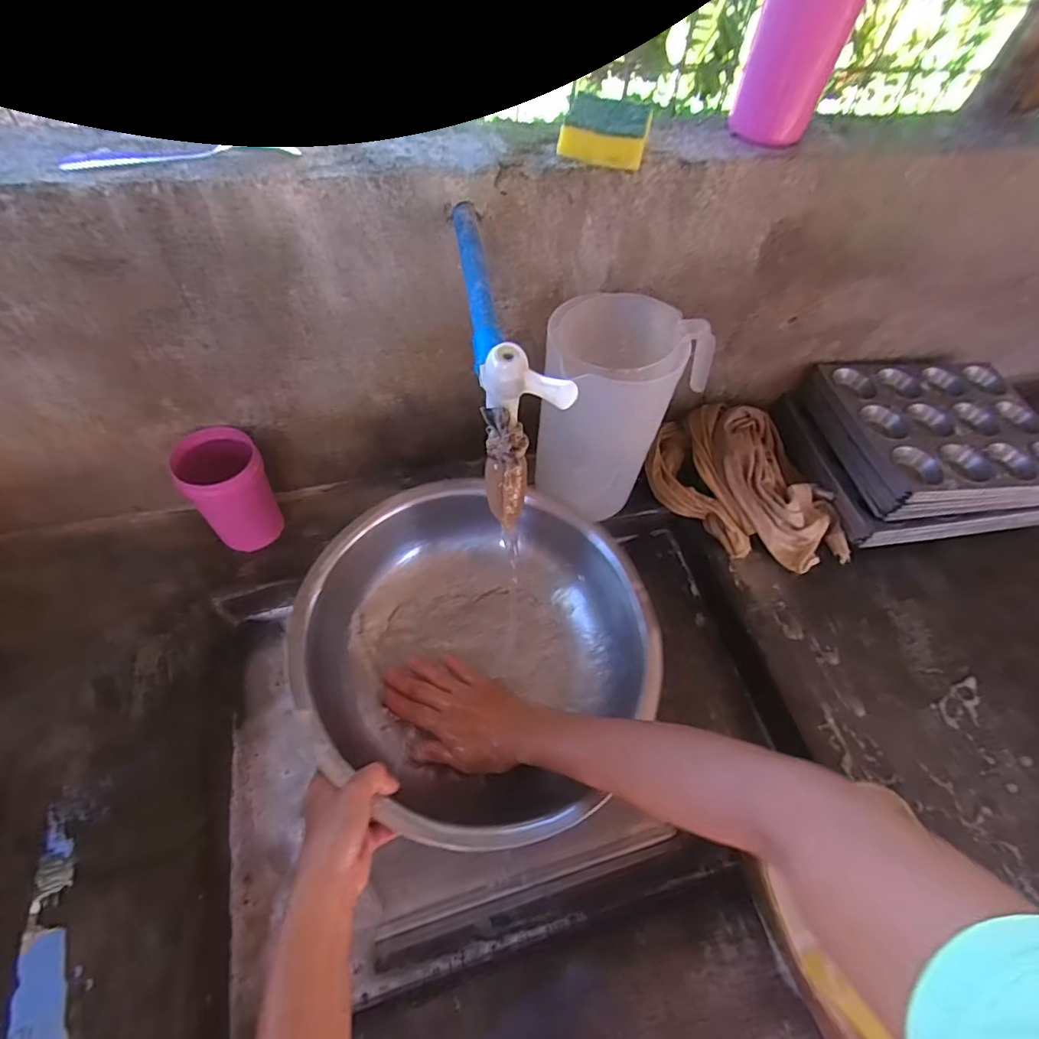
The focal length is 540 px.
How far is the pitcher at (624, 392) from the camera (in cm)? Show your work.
Edge pixels: (601, 292), (601, 521)
Physical size ≈ 28.0 cm
Size in the image = 521 − 292 = 229 px
Distance from the camera = focal length × physical size / size in the image = 540 × 28.0 / 229 = 66.0 cm
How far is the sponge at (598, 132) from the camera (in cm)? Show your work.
Edge pixels: (561, 124), (647, 141)
Physical size ≈ 8.0 cm
Size in the image = √((647 − 561)² + (141 − 124)²) = 88 px
Distance from the camera = focal length × physical size / size in the image = 540 × 8.0 / 88 = 49.1 cm
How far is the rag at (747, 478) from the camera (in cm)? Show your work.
Edge pixels: (684, 418), (804, 574)
Physical size ≈ 27.3 cm
Size in the image = √((804 − 684)² + (574 − 418)²) = 197 px
Distance from the camera = focal length × physical size / size in the image = 540 × 27.3 / 197 = 74.8 cm
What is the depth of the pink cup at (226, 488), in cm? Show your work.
Edge pixels: (204, 428), (248, 552)
Physical size ≈ 15.4 cm
Size in the image = √((248 − 204)² + (552 − 428)²) = 132 px
Distance from the camera = focal length × physical size / size in the image = 540 × 15.4 / 132 = 63.0 cm
